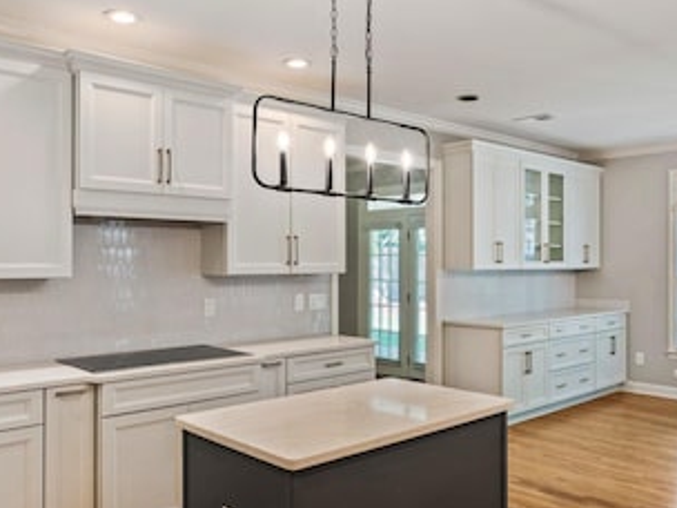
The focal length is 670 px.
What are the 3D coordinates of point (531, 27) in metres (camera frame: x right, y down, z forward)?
(1.02, -1.19, 3.47)

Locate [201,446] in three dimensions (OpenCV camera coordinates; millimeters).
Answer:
(-457, 650, 2270)

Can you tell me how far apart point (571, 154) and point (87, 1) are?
18.6 ft

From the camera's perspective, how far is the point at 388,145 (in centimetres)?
543

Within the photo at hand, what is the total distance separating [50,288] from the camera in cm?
361

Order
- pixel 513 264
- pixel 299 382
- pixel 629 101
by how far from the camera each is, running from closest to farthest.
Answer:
1. pixel 299 382
2. pixel 629 101
3. pixel 513 264

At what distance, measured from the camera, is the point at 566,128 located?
20.1 ft

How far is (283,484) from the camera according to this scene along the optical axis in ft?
6.35

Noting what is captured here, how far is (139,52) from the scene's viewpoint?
3968 mm

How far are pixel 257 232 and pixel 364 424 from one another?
2.17 meters

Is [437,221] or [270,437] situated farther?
[437,221]

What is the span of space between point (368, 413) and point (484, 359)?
3.47m

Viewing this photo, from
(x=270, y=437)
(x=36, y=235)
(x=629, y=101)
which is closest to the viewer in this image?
(x=270, y=437)

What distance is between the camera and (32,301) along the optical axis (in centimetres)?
355

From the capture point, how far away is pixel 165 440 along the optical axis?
3446mm

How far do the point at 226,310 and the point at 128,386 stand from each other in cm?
112

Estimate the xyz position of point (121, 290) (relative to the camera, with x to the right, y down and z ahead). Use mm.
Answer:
(-1238, 212, 3885)

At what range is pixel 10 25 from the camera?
3.48 meters

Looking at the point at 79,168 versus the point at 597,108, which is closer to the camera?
the point at 79,168

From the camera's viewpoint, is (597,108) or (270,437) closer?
(270,437)

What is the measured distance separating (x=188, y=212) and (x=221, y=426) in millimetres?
1871

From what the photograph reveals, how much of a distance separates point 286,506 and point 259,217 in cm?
250

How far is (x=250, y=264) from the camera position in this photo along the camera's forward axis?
417 centimetres
